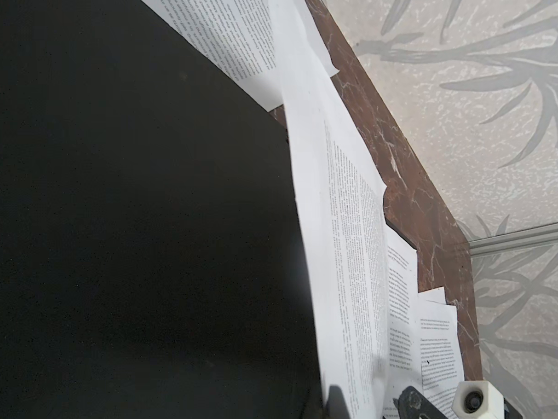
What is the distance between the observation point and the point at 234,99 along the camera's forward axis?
0.27m

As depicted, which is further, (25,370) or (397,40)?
(397,40)

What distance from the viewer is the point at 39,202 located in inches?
6.46

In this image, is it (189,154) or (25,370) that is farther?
(189,154)

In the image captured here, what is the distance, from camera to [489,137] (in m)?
0.57

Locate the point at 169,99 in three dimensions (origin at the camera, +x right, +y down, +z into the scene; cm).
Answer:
(-7.1, -6.9, 22.9)

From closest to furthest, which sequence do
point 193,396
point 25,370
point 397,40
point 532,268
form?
point 25,370
point 193,396
point 397,40
point 532,268

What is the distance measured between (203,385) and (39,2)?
215 millimetres

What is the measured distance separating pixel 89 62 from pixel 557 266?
0.91m

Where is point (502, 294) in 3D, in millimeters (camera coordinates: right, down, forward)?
(562, 200, 691)

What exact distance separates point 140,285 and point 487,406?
0.26 m

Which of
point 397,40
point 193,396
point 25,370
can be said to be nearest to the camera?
point 25,370

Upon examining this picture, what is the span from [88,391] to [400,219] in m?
0.43

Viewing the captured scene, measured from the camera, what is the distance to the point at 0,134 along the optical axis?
0.531 ft

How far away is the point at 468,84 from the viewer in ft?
1.66

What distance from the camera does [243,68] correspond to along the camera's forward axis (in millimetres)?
293

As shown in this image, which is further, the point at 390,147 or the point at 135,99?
the point at 390,147

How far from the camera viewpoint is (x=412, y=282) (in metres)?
0.43

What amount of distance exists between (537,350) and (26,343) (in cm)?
83.6

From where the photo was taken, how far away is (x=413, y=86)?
538 millimetres

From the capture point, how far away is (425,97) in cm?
54.5

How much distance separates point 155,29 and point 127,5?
1.8 cm

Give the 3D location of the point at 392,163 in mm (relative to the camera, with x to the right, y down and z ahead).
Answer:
(191, -71, 498)
